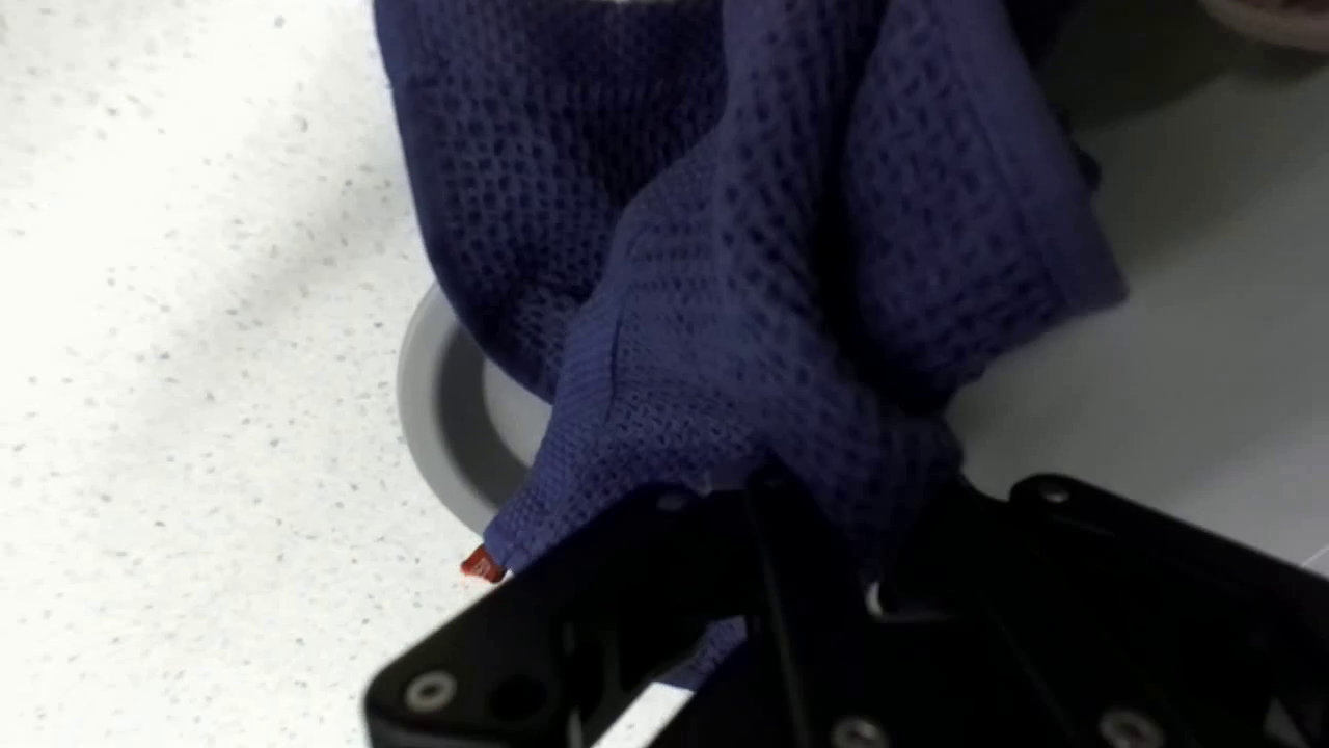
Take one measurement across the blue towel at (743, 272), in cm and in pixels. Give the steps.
Actual span ≈ 13.7 cm
Edge pixels: (443, 285), (1110, 257)
Span in the image = √((1110 − 443)² + (285 − 257)²) = 668 px
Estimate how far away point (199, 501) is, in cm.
23.6
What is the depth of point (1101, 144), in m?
0.195
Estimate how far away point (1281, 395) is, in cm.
22.9
